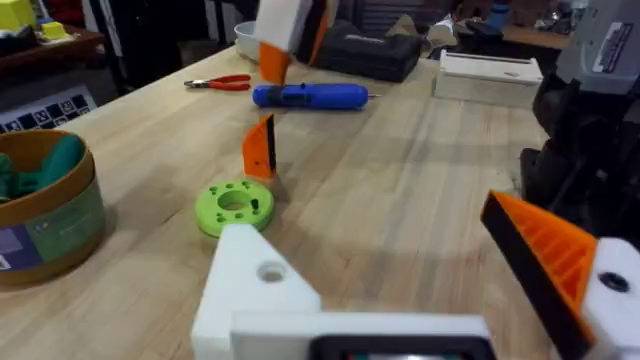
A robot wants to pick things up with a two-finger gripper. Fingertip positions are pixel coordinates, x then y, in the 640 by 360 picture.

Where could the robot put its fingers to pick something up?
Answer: [[238, 138], [282, 138]]

